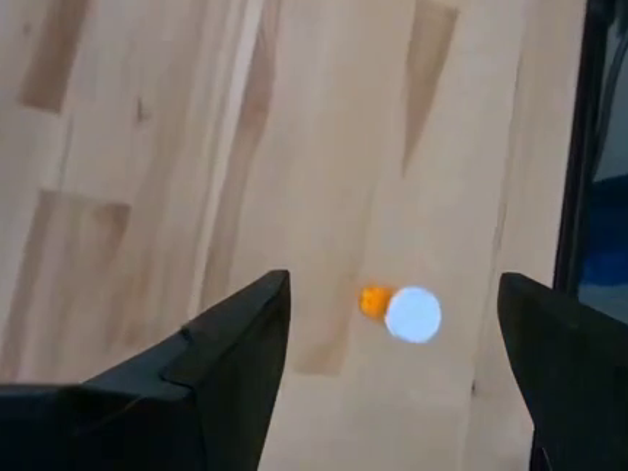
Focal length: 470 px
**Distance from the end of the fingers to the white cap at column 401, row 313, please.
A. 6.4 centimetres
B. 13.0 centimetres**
B

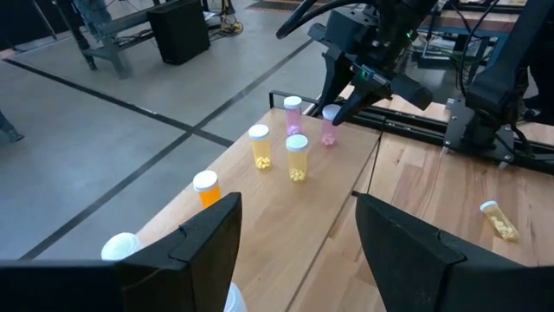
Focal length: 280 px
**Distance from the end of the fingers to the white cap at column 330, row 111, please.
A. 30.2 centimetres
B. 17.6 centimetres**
A

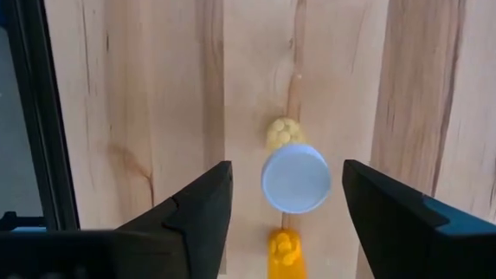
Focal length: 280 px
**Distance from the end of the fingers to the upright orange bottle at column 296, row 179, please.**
0.4 centimetres.

